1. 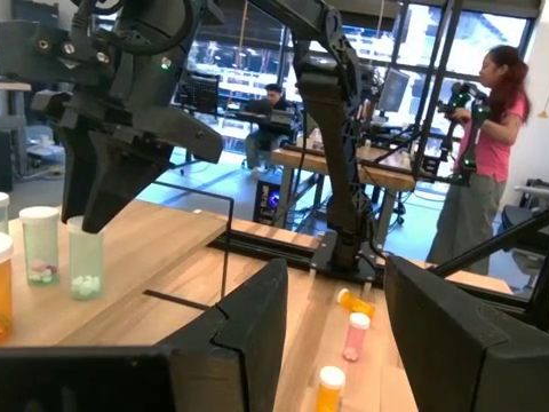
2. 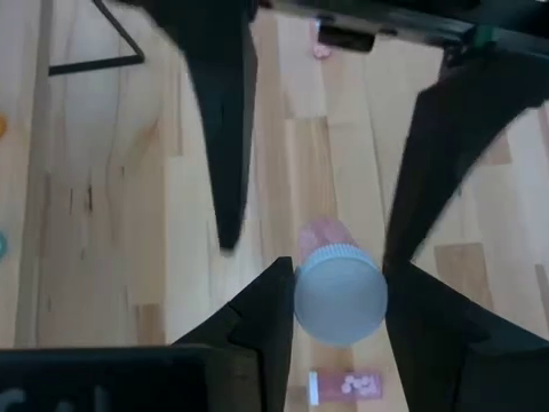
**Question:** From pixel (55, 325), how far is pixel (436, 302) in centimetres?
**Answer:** approx. 40.5 cm

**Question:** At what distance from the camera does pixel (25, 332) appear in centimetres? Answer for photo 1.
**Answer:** approx. 26.3 cm

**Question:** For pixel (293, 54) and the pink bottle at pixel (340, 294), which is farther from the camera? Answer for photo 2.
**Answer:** pixel (293, 54)

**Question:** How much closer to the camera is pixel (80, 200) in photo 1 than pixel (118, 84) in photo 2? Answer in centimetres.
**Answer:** 12.6 cm

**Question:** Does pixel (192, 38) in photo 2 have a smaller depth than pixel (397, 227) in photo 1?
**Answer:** yep

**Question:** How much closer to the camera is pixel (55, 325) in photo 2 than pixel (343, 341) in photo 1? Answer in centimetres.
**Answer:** 15.5 cm

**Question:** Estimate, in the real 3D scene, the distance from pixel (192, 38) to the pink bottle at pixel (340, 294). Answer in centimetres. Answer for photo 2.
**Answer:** approx. 7.8 cm

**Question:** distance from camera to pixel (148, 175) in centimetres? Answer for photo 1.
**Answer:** approx. 29.4 cm

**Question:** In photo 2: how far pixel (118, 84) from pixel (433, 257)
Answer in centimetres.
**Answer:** approx. 38.5 cm

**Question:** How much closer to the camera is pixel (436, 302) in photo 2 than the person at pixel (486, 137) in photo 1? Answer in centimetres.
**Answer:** 186.5 cm

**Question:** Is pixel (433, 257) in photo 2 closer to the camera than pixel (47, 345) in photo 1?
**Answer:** nope

